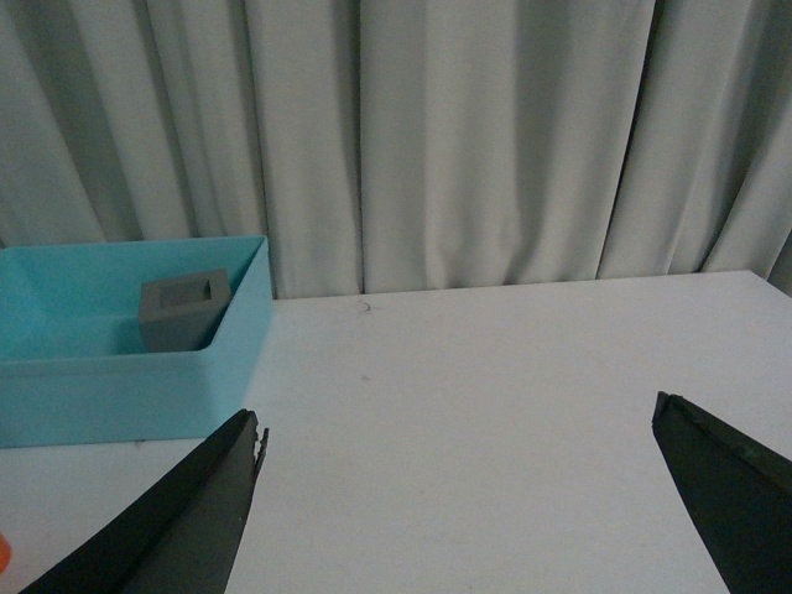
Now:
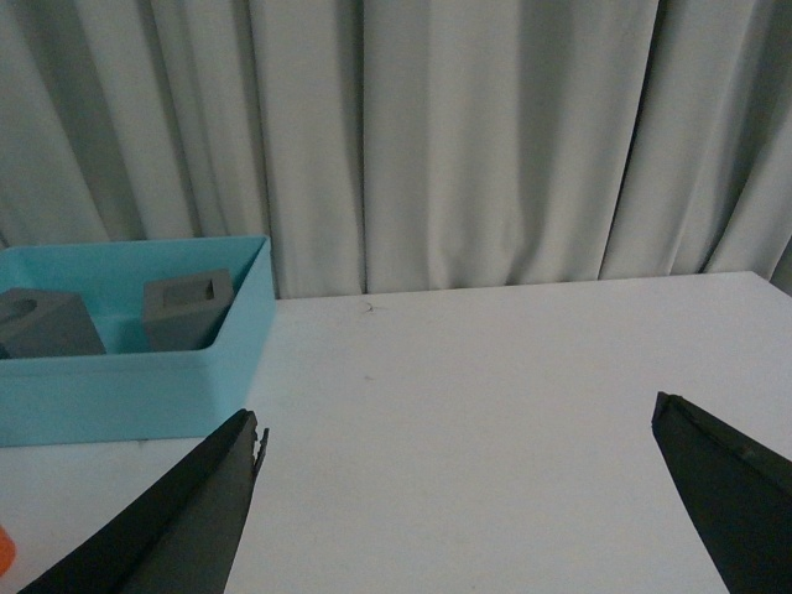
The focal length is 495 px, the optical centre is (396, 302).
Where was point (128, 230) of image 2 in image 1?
[124, 231]
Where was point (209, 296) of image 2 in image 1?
[207, 296]
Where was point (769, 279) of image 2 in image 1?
[766, 278]
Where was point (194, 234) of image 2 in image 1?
[191, 234]
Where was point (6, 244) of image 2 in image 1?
[3, 245]
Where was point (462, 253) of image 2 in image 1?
[460, 252]
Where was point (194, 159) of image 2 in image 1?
[191, 159]
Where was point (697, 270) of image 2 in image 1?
[695, 269]
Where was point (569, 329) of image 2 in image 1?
[568, 329]
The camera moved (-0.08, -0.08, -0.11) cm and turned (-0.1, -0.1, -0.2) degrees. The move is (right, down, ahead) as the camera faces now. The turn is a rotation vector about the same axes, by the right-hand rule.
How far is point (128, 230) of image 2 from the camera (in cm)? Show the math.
Match in image 1: (124, 231)
Lens distortion: small
With the camera's turn undone = (124, 231) rotated by (0.1, 0.1, 0.2) degrees = (125, 229)
Shift in x = 125 − 128 = -3 px, too small to triangulate
Depth ≈ 61.4 cm
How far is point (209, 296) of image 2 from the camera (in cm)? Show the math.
Match in image 1: (207, 296)
Lens distortion: small
With the camera's turn undone = (207, 296) rotated by (0.1, 0.1, 0.2) degrees = (208, 294)
Shift in y = 294 − 296 = -2 px, too small to triangulate
Depth ≈ 53.2 cm
